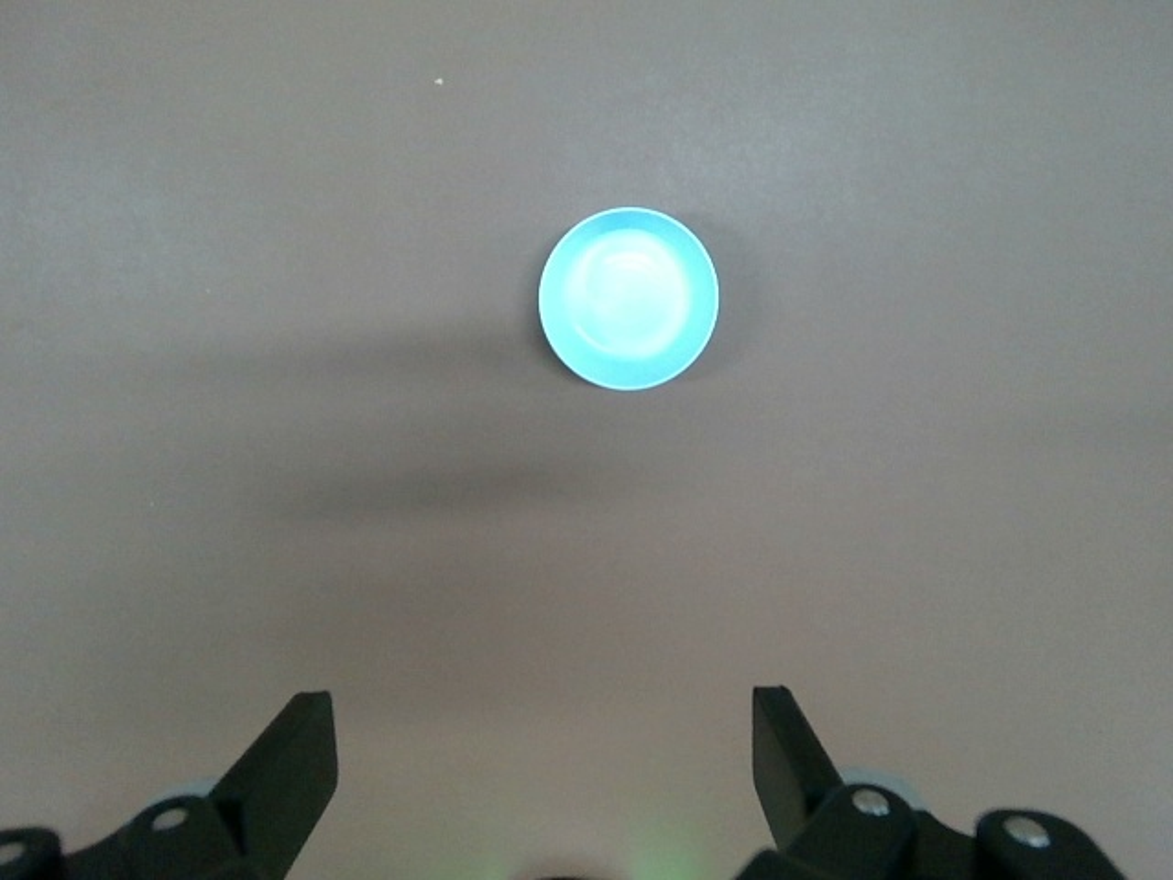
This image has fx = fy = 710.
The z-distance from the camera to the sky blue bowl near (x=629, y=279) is 50.4 centimetres.
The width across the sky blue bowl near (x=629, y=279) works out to 12.4 centimetres.
